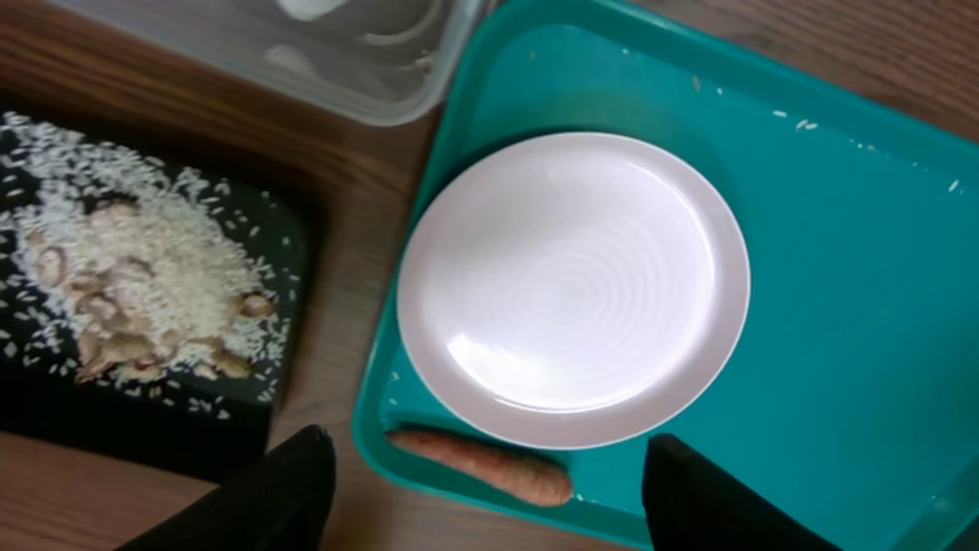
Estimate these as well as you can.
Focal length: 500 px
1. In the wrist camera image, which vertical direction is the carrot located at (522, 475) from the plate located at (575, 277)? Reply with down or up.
down
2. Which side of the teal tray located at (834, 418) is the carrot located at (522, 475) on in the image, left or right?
left
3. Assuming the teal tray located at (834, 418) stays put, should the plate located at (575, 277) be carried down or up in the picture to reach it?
down
